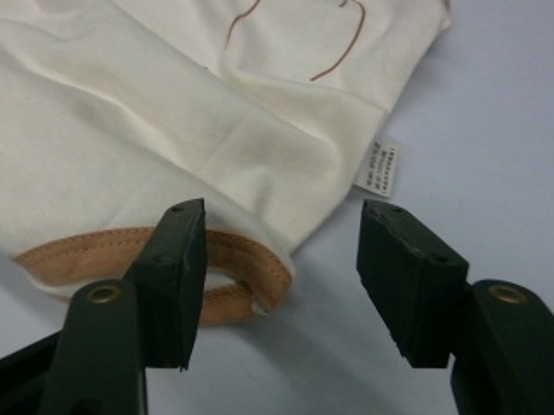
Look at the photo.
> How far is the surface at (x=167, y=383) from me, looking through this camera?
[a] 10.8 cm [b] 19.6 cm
[a] 10.8 cm
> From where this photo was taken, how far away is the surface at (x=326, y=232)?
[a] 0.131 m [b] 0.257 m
[a] 0.131 m
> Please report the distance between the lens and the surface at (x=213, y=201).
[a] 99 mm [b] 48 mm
[a] 99 mm
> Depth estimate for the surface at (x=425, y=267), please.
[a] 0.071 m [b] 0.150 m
[a] 0.071 m
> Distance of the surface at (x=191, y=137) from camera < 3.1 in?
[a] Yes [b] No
[b] No
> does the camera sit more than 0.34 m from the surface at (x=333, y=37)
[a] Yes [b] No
[b] No
